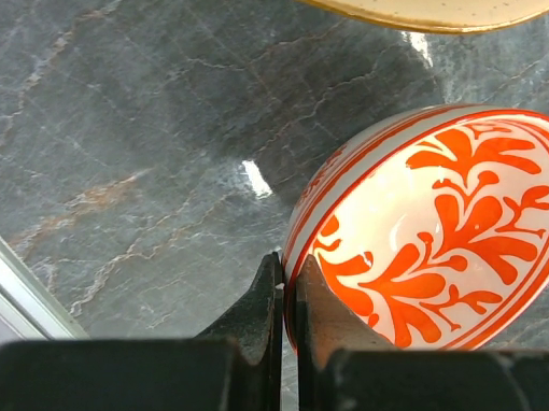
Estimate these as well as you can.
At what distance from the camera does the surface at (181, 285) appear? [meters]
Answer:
0.210 meters
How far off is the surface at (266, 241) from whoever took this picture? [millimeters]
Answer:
202 millimeters
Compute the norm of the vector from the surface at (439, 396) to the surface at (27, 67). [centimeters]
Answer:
16.3 centimeters
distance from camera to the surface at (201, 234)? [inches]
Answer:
7.7 inches
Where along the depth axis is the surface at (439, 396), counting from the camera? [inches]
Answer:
1.2 inches
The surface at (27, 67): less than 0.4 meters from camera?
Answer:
Yes
